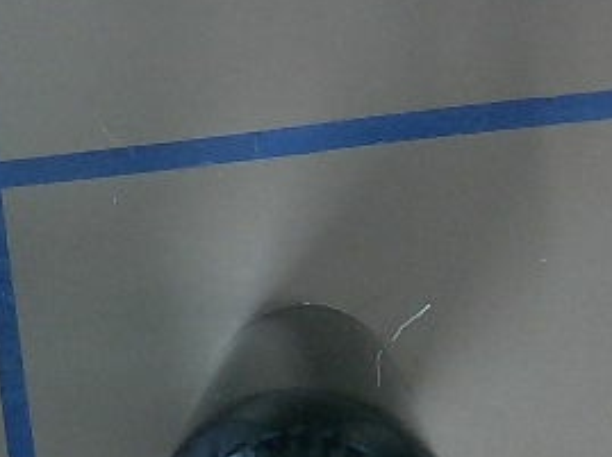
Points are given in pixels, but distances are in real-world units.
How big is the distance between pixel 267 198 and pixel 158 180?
1.57 inches

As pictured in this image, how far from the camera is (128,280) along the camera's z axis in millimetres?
380

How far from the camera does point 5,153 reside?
37.7 cm

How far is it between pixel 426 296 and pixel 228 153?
0.287 ft

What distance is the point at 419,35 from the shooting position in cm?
37.1

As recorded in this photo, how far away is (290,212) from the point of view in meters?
0.377

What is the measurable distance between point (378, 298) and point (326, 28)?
0.321 feet

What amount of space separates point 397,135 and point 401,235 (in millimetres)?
36

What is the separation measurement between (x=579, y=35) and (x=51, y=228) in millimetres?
199

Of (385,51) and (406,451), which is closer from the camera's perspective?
(406,451)

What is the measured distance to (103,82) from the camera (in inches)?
14.73

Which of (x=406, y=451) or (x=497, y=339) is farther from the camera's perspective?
(x=497, y=339)

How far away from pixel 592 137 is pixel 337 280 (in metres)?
0.102

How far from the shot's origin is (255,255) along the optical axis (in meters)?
0.379

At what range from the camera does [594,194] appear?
375 mm

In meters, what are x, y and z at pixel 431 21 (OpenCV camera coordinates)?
(0.044, -0.072, 0.370)

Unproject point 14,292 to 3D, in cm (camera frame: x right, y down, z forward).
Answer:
(-10.7, 2.3, 38.1)

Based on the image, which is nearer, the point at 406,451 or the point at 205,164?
the point at 406,451

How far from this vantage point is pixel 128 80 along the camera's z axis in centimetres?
37.4

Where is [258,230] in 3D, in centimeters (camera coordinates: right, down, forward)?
(-1.7, 0.1, 37.8)

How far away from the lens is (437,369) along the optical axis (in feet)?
1.250
